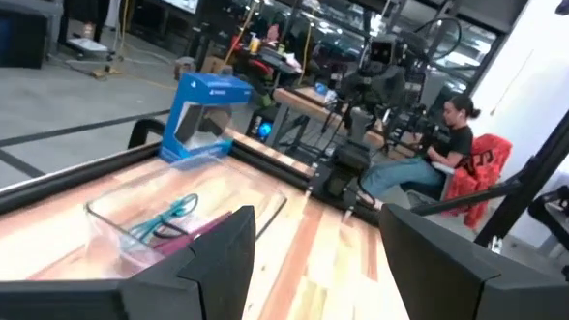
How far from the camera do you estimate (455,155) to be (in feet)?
7.449

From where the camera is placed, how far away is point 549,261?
3.520 meters

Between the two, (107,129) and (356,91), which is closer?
(356,91)

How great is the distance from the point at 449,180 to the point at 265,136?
4.851 ft

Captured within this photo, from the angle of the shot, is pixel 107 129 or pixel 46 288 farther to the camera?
pixel 107 129

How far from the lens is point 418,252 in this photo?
0.079 m

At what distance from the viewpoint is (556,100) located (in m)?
3.573

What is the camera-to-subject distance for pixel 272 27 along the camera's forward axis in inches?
160.23

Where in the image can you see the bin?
(166, 224)

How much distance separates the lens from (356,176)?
74.2cm

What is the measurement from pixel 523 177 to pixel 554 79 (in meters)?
4.073

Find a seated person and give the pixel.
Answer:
[441, 146]

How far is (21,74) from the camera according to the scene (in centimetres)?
283.3

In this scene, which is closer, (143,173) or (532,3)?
(143,173)

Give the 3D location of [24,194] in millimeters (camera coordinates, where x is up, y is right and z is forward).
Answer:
(-44, -327, 394)

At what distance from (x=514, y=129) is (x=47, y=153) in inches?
186.04

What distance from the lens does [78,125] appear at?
7.942 feet

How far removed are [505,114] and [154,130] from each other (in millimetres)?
4446

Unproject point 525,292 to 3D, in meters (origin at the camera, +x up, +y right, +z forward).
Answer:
(-0.021, 0.038, 0.048)
